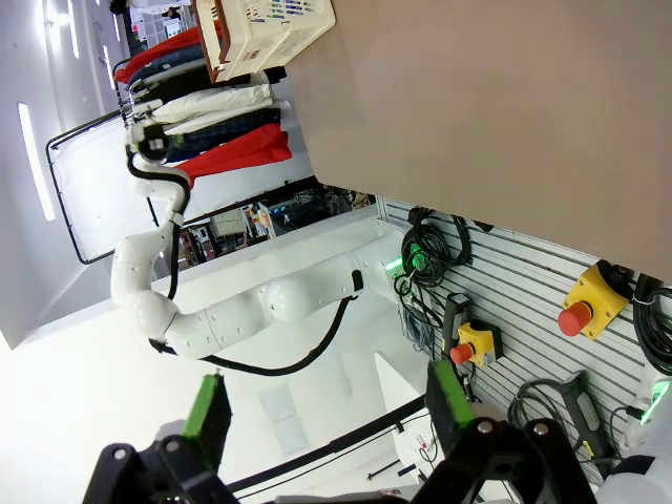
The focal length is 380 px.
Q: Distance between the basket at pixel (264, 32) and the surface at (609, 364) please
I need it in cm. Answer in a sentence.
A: In the real scene, the basket at pixel (264, 32) and the surface at (609, 364) are separated by 79.0 cm, point to point.
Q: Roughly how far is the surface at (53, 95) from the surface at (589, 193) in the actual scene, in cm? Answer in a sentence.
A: The straight-line distance between the surface at (53, 95) and the surface at (589, 193) is 507.5 cm.
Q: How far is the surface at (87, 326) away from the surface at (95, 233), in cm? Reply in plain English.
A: Straight-line distance, the surface at (87, 326) to the surface at (95, 233): 99.9 cm.
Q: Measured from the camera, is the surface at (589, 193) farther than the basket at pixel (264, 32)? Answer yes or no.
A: No.
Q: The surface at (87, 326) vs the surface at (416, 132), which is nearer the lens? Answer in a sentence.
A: Of the surface at (416, 132) and the surface at (87, 326), the one nearer the lens is the surface at (416, 132).
